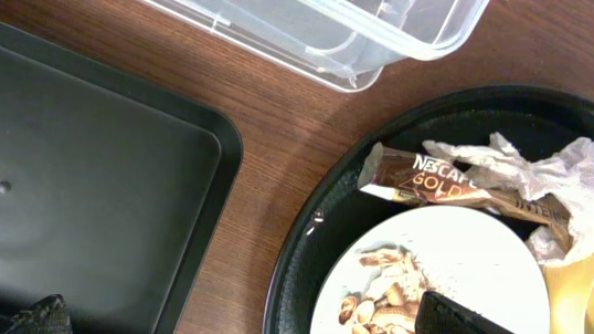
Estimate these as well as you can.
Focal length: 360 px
the black tray seen at (64, 167) distance from fingertips: 7.5 inches.
